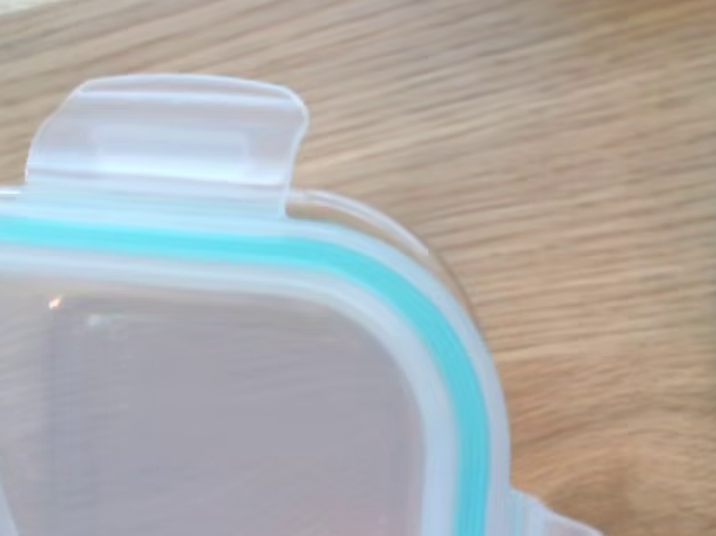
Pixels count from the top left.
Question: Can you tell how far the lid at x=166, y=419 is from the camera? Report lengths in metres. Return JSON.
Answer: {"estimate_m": 0.222}

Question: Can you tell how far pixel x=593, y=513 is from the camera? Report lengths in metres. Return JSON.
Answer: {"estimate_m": 0.209}

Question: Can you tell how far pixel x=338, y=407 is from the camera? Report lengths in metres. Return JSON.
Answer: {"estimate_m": 0.215}

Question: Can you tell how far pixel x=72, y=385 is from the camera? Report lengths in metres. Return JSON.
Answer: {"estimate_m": 0.225}

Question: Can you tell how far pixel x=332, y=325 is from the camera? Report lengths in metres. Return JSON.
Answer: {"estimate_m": 0.213}

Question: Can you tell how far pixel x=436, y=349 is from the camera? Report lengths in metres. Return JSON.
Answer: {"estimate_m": 0.211}

